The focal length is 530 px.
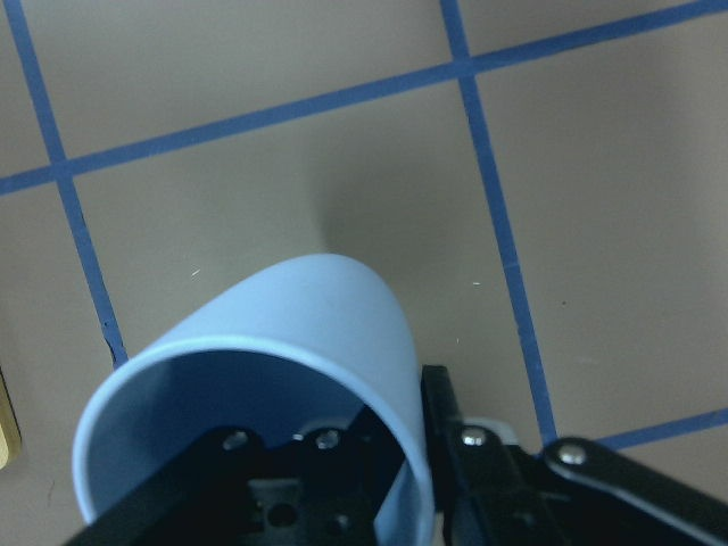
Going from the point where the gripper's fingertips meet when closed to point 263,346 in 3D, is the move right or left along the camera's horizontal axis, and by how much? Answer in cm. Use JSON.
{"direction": "left", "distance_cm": 3.6}

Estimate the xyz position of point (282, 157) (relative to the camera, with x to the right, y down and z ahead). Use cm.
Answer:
(-5.2, -6.6, 30.6)

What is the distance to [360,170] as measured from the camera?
1.007ft

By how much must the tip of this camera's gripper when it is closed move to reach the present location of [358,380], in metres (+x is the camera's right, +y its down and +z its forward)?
(-0.015, -0.014, -0.038)

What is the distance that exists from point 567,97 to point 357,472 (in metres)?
0.27

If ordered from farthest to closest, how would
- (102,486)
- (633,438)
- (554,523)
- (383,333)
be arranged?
(633,438) > (383,333) > (102,486) > (554,523)

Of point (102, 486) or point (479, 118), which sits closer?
point (102, 486)

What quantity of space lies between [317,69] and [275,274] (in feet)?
0.52

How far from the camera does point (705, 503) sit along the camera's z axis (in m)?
0.09

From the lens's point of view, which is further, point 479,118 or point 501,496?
point 479,118

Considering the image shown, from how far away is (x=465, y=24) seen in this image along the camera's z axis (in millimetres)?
298

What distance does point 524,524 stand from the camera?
0.08 metres

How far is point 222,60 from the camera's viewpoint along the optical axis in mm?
301

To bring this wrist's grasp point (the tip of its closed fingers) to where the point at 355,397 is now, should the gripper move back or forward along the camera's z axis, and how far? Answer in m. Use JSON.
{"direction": "forward", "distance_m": 0.050}

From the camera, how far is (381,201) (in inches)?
12.16

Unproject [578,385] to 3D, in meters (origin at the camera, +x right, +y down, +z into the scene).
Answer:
(0.124, 0.069, 0.321)

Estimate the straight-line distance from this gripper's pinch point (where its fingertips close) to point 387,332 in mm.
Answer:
21

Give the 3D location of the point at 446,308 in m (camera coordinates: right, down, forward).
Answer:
(0.043, 0.022, 0.316)

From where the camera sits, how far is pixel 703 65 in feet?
0.98

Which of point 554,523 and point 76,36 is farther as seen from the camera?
point 76,36

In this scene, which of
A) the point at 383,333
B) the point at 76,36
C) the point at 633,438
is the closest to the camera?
the point at 383,333

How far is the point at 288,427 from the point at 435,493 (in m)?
0.09

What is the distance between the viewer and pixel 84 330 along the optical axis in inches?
12.53

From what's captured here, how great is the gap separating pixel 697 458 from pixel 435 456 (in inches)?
11.17

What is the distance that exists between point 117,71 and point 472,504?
0.31 metres

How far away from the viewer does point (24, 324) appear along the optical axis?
31.8cm

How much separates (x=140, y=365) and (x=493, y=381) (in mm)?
242
